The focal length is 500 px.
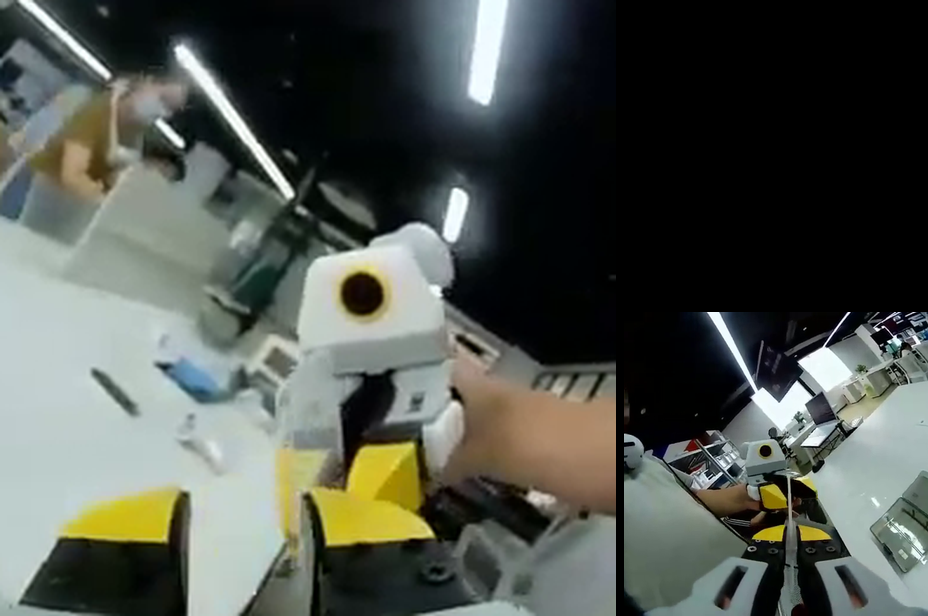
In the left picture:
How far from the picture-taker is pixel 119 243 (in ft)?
4.24

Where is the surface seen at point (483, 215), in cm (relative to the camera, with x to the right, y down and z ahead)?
(172.3, -87.2, 459.7)

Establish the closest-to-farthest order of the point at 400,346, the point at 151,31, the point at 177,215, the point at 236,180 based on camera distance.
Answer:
the point at 400,346 < the point at 177,215 < the point at 151,31 < the point at 236,180

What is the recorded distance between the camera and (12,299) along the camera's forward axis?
0.83 metres

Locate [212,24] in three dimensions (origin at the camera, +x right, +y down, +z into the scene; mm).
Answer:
(-807, -2576, 3958)

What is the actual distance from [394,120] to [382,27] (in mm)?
1053

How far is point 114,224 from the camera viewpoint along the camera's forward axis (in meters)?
1.23

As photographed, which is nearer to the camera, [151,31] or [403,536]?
[403,536]

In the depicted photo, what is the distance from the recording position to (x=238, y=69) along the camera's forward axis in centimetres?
447.6

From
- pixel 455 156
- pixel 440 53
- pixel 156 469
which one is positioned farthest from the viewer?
pixel 455 156

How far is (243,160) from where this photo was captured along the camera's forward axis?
5.60 meters

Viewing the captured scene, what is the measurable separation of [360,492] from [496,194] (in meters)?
4.47

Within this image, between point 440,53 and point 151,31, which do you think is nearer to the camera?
point 440,53

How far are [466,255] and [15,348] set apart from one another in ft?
17.47

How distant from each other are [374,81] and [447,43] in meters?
0.88

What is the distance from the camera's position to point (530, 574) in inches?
77.95

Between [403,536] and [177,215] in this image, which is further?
[177,215]

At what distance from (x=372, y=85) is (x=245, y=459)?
11.711ft

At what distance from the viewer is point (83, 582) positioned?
0.220 ft

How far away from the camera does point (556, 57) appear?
8.099 feet

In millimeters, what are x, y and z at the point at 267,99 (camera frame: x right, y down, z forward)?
(-384, -2120, 4774)

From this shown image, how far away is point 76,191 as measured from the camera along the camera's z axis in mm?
1495

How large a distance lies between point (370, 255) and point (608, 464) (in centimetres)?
24.1
